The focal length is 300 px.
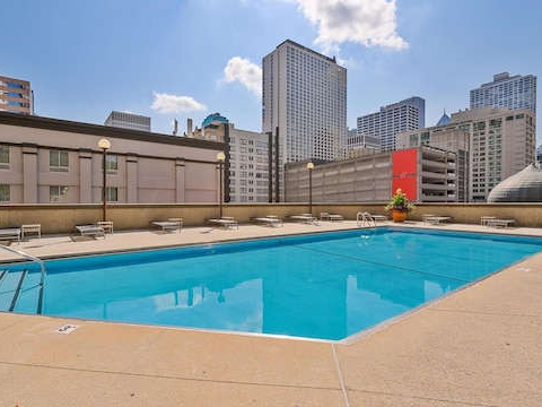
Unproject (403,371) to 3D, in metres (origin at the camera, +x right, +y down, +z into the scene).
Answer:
(1.15, 1.47, 2.69)

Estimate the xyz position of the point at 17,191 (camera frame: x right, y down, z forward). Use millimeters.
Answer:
(-18326, -866, 20810)

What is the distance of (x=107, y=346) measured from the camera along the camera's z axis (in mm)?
3060

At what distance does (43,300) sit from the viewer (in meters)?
5.99

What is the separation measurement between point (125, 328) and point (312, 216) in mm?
18183

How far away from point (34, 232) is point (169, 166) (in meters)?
15.4

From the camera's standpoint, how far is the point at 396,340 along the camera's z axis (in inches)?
131

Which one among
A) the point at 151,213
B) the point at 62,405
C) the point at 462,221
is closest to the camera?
the point at 62,405

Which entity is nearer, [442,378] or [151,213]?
[442,378]

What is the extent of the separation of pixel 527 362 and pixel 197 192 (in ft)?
92.3

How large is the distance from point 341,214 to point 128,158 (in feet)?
59.8

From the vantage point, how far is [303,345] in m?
3.20

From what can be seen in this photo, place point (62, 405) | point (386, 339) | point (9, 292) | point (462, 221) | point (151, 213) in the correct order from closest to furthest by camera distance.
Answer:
point (62, 405) < point (386, 339) < point (9, 292) < point (151, 213) < point (462, 221)

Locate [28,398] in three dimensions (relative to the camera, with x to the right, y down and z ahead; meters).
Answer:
(-1.81, 1.45, 2.16)

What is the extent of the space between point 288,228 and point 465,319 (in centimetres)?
1253

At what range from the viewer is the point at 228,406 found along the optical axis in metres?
2.14

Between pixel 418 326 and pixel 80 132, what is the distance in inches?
1049

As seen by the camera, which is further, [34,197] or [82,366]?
[34,197]

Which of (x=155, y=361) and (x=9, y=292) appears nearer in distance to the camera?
(x=155, y=361)

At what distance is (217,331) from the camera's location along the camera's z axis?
356 cm

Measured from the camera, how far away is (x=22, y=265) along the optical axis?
7.84 meters

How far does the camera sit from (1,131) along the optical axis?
20.1m

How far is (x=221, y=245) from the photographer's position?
38.8ft
